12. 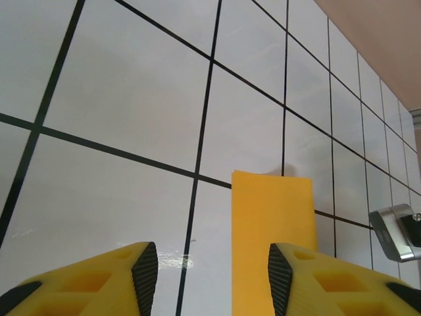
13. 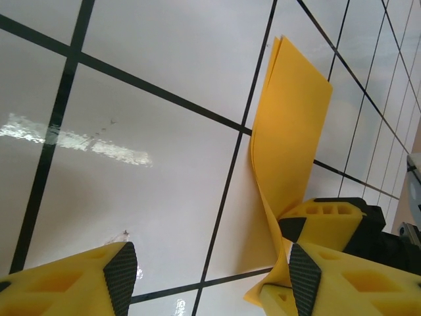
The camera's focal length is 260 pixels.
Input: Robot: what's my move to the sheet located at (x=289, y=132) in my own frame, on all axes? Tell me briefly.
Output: 60 millimeters right, 2 millimeters up and 121 millimeters forward.
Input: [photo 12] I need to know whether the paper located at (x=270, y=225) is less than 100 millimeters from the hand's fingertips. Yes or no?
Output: No
